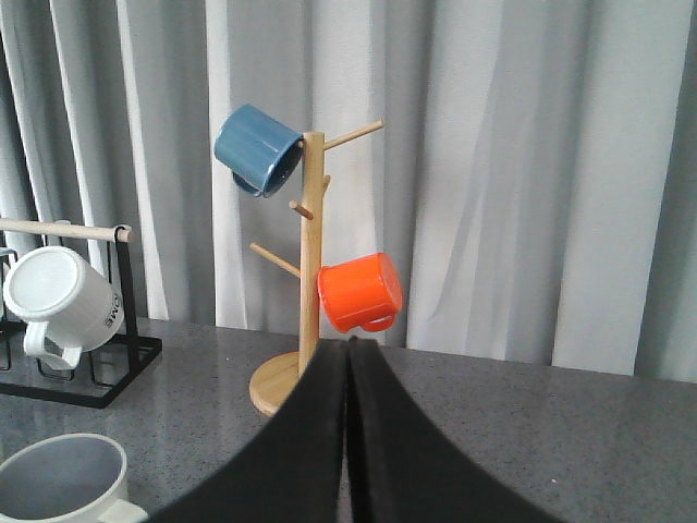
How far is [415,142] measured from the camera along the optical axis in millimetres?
647

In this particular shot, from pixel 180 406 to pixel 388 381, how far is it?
540 millimetres

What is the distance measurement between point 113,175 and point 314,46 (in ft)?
1.089

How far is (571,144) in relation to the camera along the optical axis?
2.004 ft

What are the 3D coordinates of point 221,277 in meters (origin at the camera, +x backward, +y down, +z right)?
(-0.740, 0.039, -0.170)

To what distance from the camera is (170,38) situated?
67.0 centimetres

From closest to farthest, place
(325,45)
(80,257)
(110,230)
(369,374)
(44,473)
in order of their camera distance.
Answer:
1. (369,374)
2. (44,473)
3. (80,257)
4. (110,230)
5. (325,45)

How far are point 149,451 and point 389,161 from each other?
0.408m

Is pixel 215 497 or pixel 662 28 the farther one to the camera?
pixel 662 28

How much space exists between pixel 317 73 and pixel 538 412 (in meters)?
0.462

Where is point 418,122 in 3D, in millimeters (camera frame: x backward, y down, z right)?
(-640, -150, 88)

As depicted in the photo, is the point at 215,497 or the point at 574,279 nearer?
the point at 215,497

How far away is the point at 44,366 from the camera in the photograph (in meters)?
0.624

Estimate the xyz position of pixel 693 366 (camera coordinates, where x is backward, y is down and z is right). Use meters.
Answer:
(-0.654, 0.142, 0.421)

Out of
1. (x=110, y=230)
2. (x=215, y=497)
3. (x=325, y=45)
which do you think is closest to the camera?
(x=215, y=497)

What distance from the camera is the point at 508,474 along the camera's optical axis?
0.500m

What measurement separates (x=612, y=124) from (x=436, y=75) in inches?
7.65

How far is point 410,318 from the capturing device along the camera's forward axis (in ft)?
2.330

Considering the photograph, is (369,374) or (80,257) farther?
(80,257)

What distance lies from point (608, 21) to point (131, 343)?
2.035ft

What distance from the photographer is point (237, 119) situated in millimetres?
530

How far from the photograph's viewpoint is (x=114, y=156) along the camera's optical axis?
28.92 inches

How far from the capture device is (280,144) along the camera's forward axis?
1.697 ft
